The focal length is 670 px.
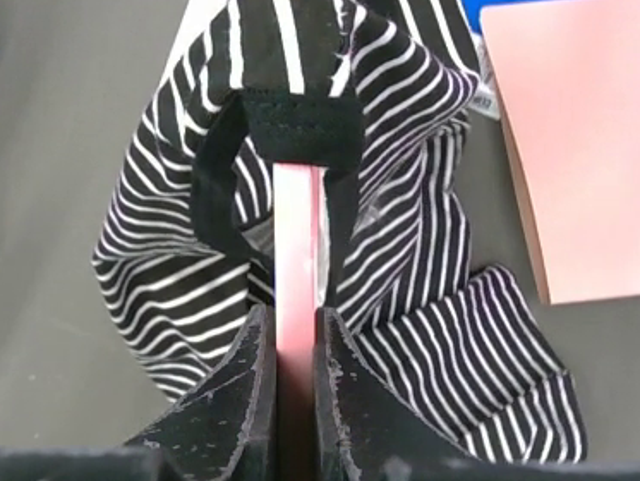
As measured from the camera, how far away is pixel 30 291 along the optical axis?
1.603 feet

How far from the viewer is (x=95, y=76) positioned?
1.780 ft

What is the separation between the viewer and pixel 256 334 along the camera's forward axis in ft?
0.405

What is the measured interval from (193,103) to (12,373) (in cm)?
41.1

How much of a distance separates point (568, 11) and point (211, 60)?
1.516 feet

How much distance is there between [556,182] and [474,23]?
15.6cm

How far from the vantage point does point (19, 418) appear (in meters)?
0.460

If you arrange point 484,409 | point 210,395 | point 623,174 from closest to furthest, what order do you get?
point 210,395
point 484,409
point 623,174

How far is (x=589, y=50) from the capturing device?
1.599 feet

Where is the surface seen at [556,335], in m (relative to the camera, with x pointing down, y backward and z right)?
(0.063, -0.449, 0.158)

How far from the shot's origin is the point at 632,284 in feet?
1.364

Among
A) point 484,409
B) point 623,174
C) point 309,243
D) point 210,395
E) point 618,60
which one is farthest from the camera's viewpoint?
point 618,60

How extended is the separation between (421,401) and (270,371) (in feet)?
1.030

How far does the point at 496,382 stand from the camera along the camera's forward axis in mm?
417

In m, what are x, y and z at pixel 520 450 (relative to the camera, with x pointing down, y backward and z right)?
(0.124, -0.397, 0.118)

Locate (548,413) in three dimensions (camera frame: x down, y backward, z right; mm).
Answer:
(104, -407, 138)

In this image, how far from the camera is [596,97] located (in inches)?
18.43

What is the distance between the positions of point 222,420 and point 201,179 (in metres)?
0.068

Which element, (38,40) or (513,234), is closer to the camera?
(513,234)

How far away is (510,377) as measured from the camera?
42.1 cm

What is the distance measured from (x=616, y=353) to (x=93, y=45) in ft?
1.518

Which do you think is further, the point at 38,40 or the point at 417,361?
the point at 38,40

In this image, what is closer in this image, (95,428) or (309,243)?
(309,243)
